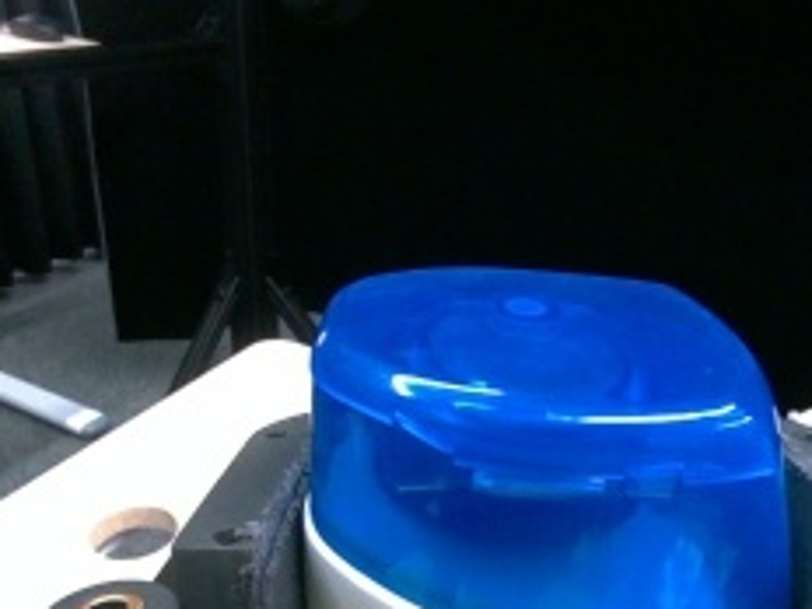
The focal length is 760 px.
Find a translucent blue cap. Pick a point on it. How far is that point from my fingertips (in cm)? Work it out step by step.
Where the fingertips would meet: pixel (533, 467), depth ~ 11.4 cm
Translucent blue cap: pixel (547, 474), depth ~ 6.8 cm
Ahead = object depth - fingertip depth = 6.8 - 11.4 = -4.6 cm
Right of the fingertips ~ -0.3 cm
Down from the fingertips ~ -0.2 cm
Straight-line distance = sqrt(ahead**2 + right**2 + down**2) = sqrt((-4.6)**2 + (-0.3)**2 + (-0.2)**2) = 4.6 cm
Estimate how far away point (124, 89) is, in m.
1.336
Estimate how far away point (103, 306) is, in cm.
202.2
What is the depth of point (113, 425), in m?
1.603
